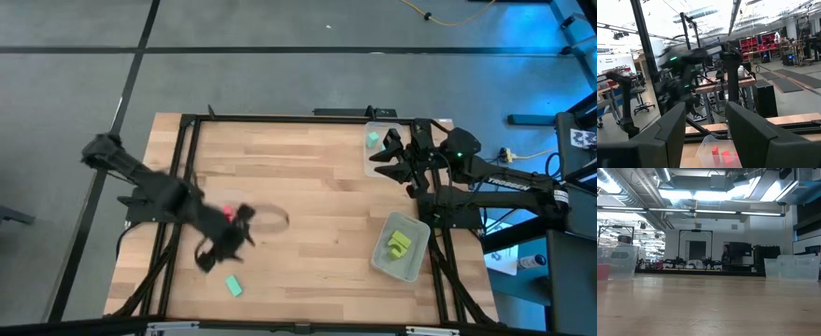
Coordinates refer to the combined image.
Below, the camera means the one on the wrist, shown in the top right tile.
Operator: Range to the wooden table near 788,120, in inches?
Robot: 31.9 inches
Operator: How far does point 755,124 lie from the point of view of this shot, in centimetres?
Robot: 7.4 centimetres
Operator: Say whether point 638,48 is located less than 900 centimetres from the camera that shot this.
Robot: Yes
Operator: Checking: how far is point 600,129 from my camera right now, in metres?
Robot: 3.490 metres
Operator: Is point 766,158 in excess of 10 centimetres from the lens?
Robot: No
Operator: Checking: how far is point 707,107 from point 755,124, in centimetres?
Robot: 206.1 centimetres
